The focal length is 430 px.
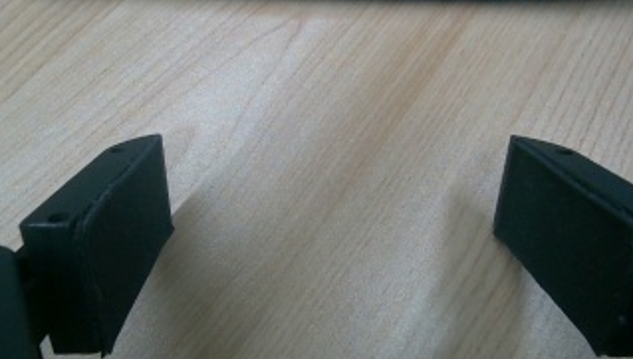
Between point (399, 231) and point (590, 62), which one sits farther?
point (590, 62)

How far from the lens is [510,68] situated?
126 mm

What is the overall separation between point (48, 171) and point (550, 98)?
0.449 ft

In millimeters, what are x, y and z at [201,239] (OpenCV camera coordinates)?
(-27, 14, 102)

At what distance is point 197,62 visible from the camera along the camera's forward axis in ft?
0.402

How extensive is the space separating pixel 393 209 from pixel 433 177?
0.014 m

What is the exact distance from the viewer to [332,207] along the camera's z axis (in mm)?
106

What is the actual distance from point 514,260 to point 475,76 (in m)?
0.053

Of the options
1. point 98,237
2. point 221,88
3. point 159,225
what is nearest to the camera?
point 98,237

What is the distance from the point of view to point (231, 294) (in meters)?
0.097

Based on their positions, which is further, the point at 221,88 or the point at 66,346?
the point at 221,88

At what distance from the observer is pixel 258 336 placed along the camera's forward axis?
94 mm

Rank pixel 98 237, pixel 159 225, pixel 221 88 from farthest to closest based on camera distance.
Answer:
pixel 221 88, pixel 159 225, pixel 98 237

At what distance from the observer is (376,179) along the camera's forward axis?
4.33 inches

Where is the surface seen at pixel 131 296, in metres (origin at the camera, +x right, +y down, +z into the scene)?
(-0.033, 0.021, 0.076)

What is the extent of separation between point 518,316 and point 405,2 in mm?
95

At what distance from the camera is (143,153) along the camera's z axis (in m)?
0.082

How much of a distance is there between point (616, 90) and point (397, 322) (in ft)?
0.304

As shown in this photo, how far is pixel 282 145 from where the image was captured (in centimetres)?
11.3

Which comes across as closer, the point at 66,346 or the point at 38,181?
the point at 66,346

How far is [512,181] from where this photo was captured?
0.087 m

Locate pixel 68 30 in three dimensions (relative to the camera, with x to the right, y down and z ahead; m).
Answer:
(-0.075, -0.045, 0.125)

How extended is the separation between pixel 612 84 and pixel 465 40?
0.043 m
